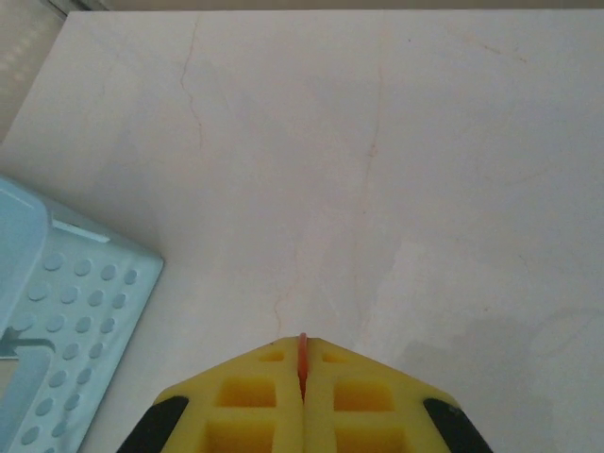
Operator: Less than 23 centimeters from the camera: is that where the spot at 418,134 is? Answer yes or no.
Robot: yes
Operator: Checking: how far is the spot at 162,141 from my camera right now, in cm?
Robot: 26.5 centimeters
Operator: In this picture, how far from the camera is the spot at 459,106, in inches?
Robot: 7.0 inches
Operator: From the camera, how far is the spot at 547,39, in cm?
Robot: 16.9 centimeters
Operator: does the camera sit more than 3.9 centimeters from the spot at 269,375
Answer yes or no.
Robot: yes
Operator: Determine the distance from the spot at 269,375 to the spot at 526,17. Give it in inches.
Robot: 7.9 inches
